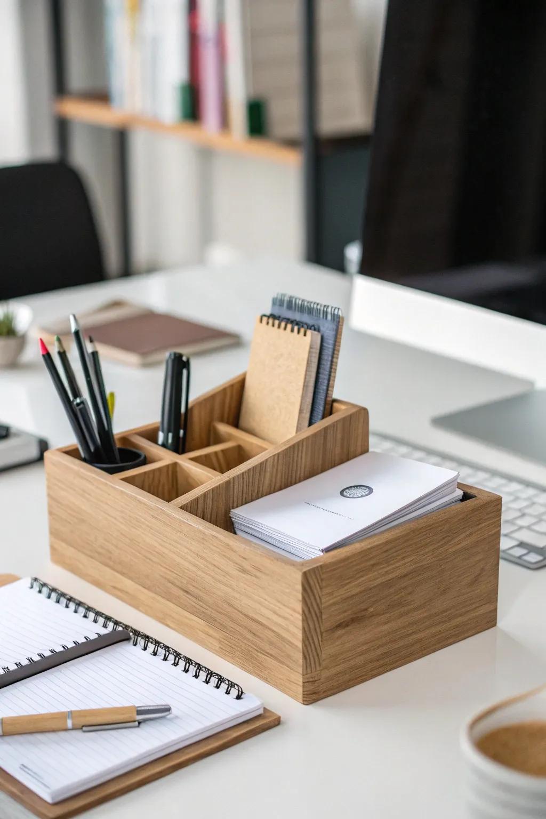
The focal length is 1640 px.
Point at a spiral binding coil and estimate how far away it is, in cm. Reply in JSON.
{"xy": [137, 640], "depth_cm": 92.2}
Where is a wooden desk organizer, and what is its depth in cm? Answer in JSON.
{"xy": [255, 581], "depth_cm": 88.5}
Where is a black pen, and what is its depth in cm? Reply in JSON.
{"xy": [91, 390], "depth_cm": 101.2}
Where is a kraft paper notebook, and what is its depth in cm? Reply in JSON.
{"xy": [280, 379], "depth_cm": 101.2}
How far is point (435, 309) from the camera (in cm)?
120.4
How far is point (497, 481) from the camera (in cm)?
112.3
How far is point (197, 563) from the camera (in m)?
0.917
